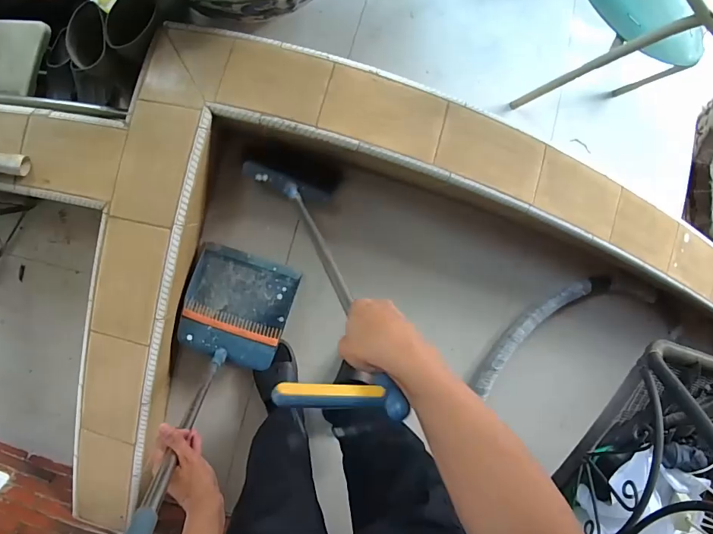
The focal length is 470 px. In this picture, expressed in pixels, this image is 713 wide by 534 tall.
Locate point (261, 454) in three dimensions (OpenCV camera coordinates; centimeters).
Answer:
(-16.4, 33.1, 76.7)

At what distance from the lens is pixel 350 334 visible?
460 millimetres

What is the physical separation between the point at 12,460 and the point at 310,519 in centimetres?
105.0

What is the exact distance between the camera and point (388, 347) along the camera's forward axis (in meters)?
0.423

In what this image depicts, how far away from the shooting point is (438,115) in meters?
0.928

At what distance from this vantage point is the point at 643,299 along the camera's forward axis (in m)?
1.208

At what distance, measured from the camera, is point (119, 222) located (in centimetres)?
85.9

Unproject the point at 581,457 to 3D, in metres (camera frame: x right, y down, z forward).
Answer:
(0.466, 0.363, 0.809)

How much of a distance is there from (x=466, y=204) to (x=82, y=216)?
92.5 cm

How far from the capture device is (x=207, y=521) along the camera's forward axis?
0.449 metres

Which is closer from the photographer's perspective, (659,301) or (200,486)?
(200,486)

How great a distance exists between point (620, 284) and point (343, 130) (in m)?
0.897

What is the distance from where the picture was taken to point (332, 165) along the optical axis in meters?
1.059

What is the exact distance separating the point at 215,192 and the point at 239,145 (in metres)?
0.125

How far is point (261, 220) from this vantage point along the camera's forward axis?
107.1 cm

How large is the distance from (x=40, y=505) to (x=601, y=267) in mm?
1608

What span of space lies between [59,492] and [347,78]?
4.155ft

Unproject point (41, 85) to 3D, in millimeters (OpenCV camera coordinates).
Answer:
(-764, -489, 917)

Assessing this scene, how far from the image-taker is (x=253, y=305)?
42.85 inches
